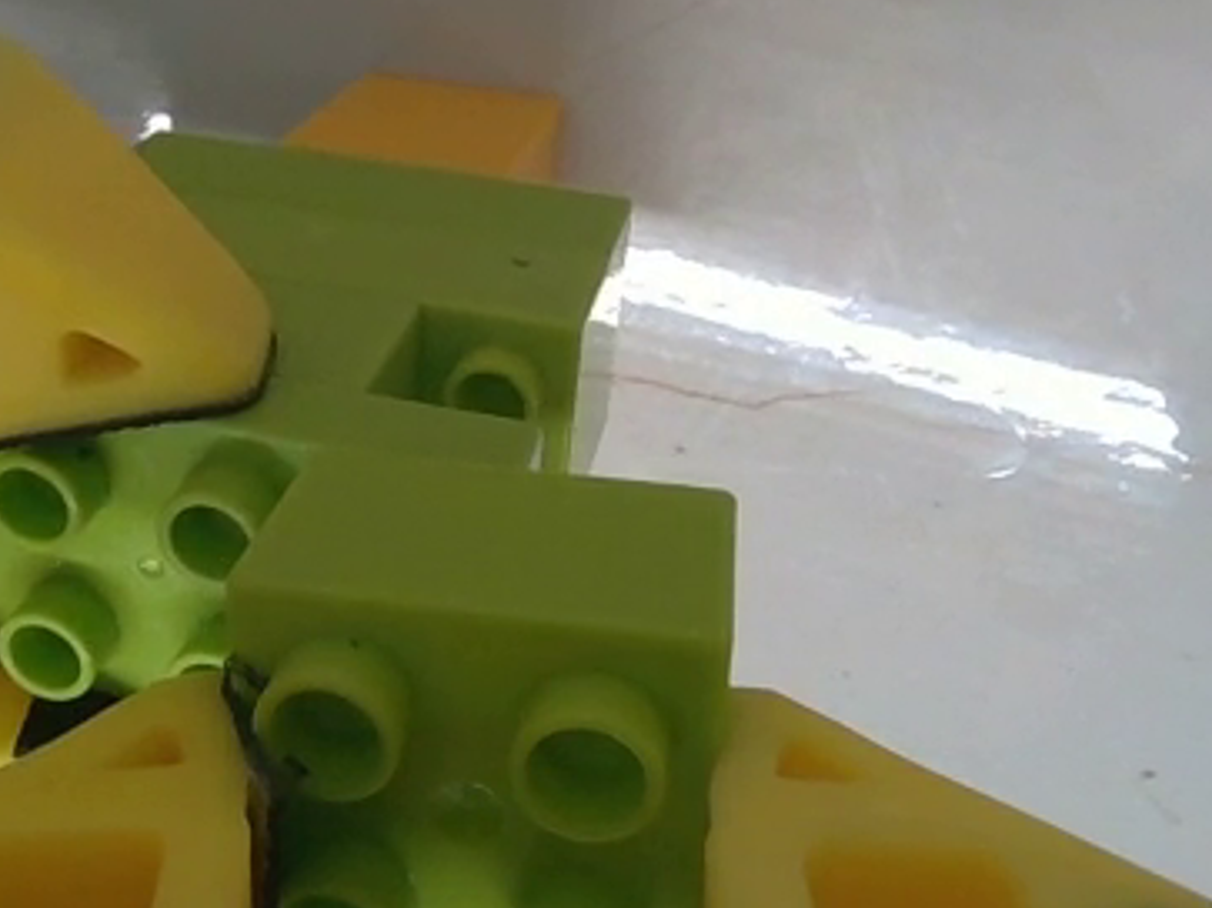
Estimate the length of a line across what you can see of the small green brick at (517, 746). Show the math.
Real span ~ 2.8 cm
Edge pixels: (258, 718), (710, 767)
Span in pixels = sqrt((710 - 258)**2 + (767 - 718)**2) = 455 px
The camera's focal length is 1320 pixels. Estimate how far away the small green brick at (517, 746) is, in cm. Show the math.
Distance from the camera = focal length * real span / span in pixels = 1320 * 2.8 / 455 = 8.1 cm
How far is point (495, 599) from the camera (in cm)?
8.1
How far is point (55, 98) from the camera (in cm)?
11.2
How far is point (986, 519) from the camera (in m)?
0.205
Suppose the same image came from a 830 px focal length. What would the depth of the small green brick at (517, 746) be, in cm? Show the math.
Distance from the camera = focal length * real span / span in pixels = 830 * 2.8 / 455 = 5.1 cm
